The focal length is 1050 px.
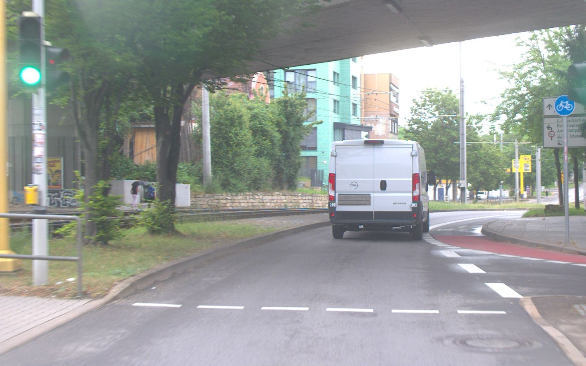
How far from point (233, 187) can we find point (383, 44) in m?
36.9

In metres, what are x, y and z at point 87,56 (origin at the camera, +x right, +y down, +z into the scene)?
(-2.63, -1.58, 13.47)

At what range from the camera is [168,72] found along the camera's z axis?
59.5 ft

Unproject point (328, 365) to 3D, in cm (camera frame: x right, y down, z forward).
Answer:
(29, 145, 820)

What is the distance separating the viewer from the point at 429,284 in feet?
46.1

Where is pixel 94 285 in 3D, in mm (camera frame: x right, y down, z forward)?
(-2250, 1206, 11952)

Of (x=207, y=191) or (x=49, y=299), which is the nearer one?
(x=49, y=299)

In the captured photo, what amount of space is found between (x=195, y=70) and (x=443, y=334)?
925 centimetres

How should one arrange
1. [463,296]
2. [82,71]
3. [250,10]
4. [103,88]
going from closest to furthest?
[463,296]
[82,71]
[103,88]
[250,10]

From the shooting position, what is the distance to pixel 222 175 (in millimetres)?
72181

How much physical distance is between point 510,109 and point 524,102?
118cm

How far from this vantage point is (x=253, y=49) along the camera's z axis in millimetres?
18780

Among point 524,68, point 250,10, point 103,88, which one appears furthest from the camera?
point 524,68

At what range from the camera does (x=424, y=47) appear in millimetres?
38411

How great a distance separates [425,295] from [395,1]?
18075 mm

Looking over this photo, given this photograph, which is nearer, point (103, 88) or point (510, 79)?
point (103, 88)

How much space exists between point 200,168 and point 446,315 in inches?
2516

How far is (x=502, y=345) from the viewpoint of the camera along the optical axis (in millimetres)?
9165

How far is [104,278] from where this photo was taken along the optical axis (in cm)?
1272

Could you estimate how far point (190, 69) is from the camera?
17.9 meters

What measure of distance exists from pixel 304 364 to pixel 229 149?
219 feet

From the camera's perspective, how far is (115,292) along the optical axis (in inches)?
473

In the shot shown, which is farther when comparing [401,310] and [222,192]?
[222,192]
